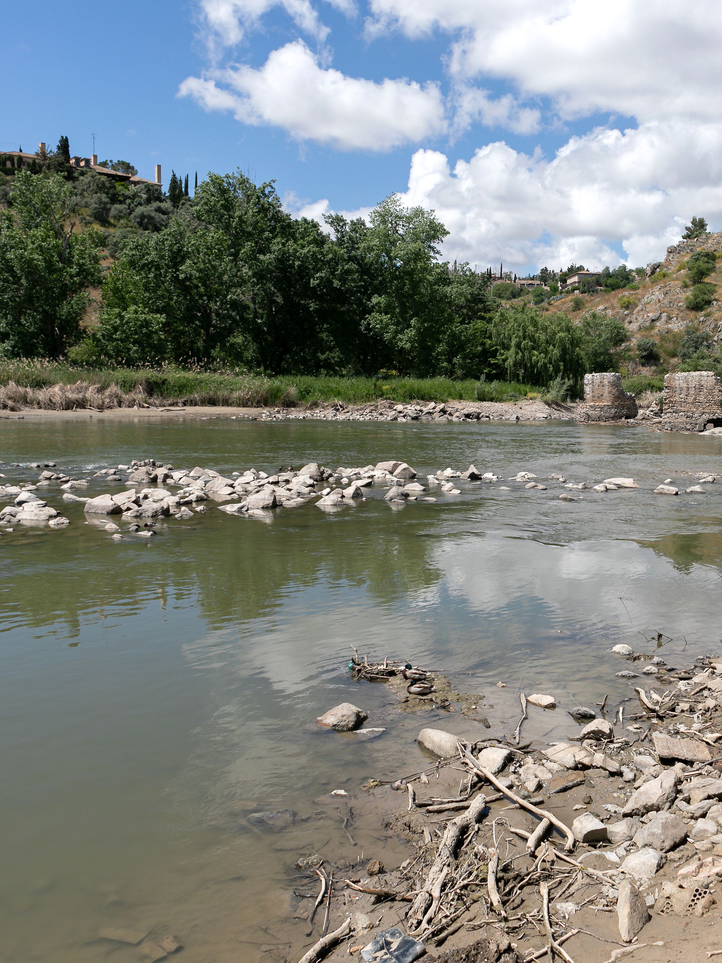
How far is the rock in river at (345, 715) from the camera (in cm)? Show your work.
Opposite edges: (316, 720), (367, 715)
Actual span ≈ 30.7 cm
Span in pixels = √((367 − 316)² + (720 − 715)²) = 51 px
Focal length ≈ 750 px
Depth = focal length × actual span / span in pixels = 750 × 30.7 / 51 = 451.5 cm
